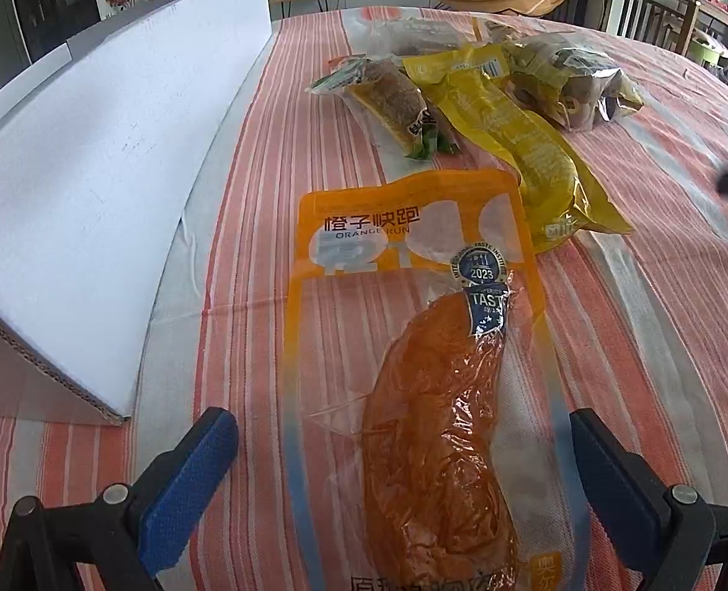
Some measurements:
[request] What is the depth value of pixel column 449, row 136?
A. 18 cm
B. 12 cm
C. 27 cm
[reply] A
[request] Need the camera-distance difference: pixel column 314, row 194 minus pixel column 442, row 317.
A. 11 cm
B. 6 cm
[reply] B
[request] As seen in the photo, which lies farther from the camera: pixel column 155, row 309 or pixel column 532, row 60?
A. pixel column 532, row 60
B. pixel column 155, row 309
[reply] A
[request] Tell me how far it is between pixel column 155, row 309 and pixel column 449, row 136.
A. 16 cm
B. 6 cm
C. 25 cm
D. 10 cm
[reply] A
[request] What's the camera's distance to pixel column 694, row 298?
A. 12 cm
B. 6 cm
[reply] A
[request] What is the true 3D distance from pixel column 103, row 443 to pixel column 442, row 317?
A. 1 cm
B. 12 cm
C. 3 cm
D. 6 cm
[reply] B
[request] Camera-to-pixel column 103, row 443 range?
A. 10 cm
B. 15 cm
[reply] A
